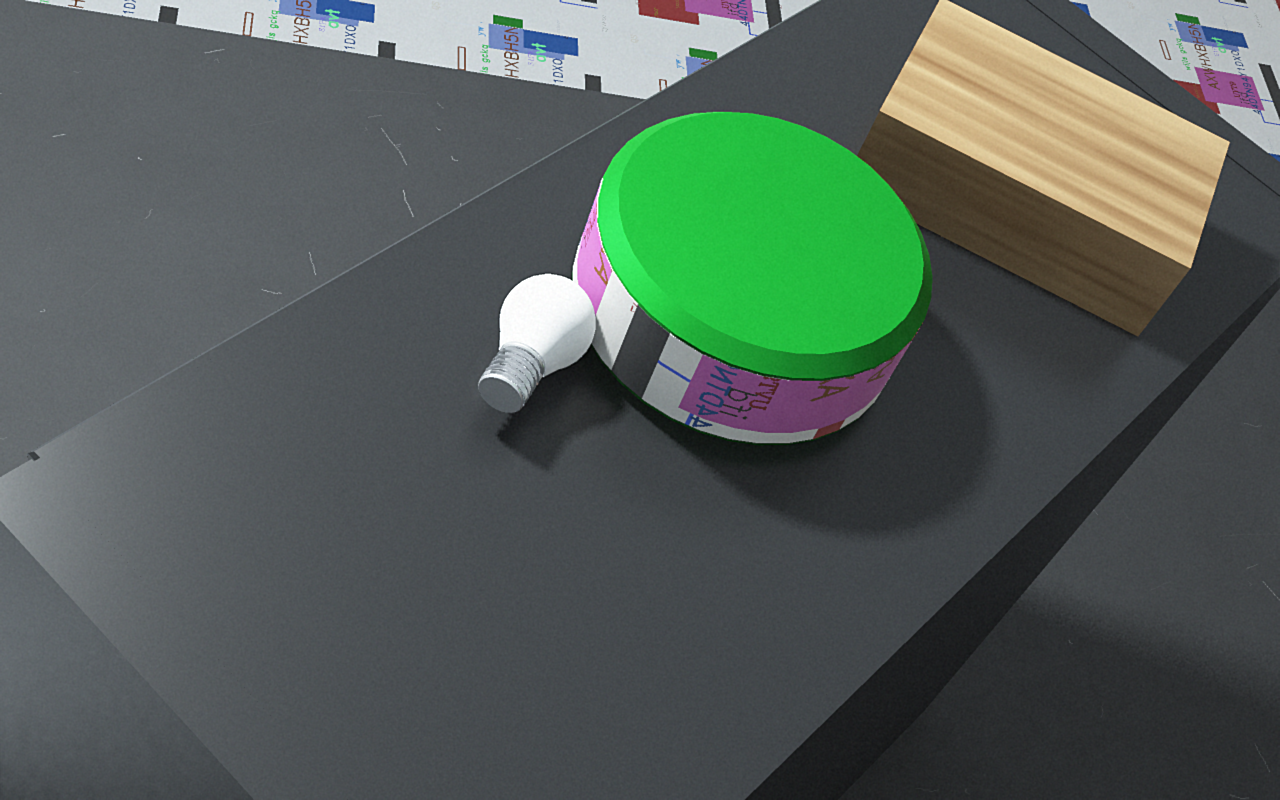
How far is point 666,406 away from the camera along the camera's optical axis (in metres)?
0.415

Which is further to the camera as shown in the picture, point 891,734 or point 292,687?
point 891,734

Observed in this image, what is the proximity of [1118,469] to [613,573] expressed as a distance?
0.850ft

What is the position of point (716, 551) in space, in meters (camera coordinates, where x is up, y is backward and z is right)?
(-0.035, -0.403, 0.018)

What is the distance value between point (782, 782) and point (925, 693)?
0.876 feet

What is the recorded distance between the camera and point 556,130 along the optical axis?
37.55 inches

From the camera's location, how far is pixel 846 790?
0.753 metres

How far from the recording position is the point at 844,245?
0.423 meters

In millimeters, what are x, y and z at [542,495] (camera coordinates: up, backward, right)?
(-22, -400, -22)

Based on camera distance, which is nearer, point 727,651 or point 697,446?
point 727,651

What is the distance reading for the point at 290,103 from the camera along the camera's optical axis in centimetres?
91.4

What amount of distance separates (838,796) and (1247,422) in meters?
0.369

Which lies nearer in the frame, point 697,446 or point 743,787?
point 743,787

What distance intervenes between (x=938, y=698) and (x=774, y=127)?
1.386 feet

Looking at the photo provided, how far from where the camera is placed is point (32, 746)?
429mm

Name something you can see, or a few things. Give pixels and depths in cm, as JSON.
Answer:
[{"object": "block", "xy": [1045, 167], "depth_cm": 47.0}]

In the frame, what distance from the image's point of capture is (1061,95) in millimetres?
490

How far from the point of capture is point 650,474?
411 millimetres
